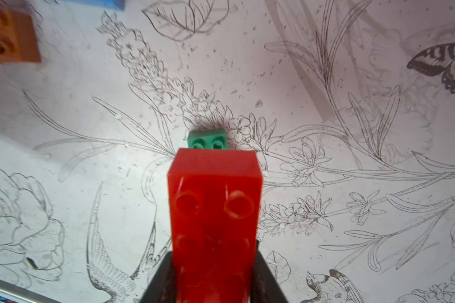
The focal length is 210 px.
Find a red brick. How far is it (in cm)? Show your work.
Pixel: (214, 207)
Endpoints: (171, 231), (256, 235)
Size in the image = sqrt((256 - 171)**2 + (235 - 231)**2) = 85 px
Actual size ~ 3.1 cm
Distance from the camera = focal length * actual size / size in the image = 210 * 3.1 / 85 = 7.7 cm
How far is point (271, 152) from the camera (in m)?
0.19
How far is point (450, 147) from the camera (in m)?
0.20
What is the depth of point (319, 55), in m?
0.17
